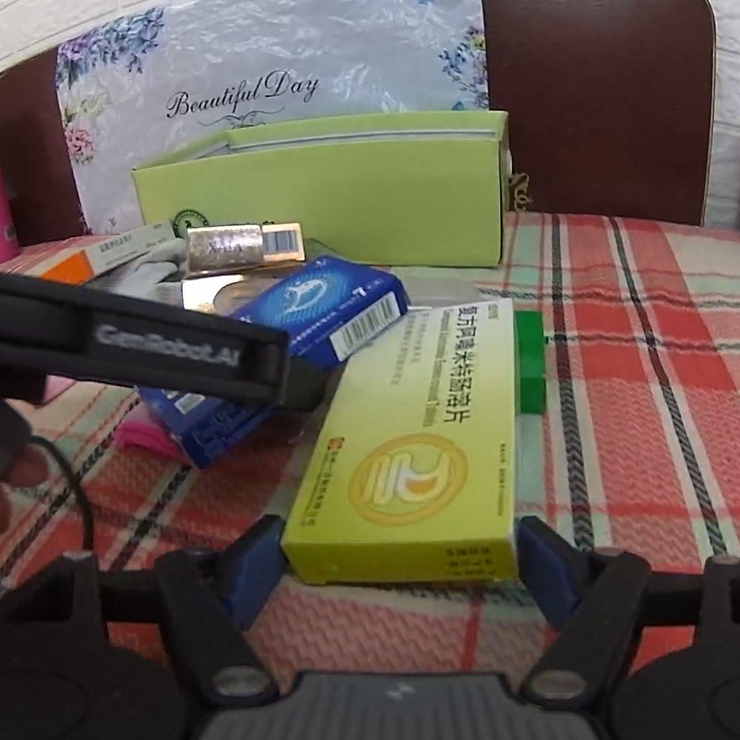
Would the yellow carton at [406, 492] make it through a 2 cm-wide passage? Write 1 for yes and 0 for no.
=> 0
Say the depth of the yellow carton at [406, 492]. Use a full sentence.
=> The yellow carton at [406, 492] appears at a camera distance of 0.137 m.
